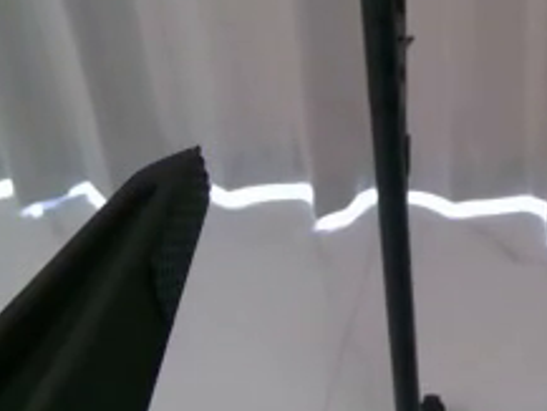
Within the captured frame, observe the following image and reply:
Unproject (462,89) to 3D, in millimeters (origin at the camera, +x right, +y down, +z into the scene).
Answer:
(316, -193, 1338)

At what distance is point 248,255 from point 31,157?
0.454 meters

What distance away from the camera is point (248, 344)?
122.9cm

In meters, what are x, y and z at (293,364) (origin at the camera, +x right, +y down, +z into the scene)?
(0.034, 0.224, 1.181)

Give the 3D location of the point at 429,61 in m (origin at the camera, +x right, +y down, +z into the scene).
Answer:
(0.259, -0.237, 1.332)

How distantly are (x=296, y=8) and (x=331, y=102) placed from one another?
0.175m

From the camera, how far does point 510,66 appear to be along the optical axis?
50.91 inches

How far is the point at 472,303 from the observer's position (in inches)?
48.63

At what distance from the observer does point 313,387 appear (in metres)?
1.138

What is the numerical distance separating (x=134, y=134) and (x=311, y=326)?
51.8cm

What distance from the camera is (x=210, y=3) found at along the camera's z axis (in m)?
1.377

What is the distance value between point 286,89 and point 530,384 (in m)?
0.630

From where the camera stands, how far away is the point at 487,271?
1.300m

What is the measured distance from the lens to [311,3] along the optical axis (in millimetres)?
1288

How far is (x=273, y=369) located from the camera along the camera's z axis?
1.176 metres

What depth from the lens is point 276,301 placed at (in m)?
1.302
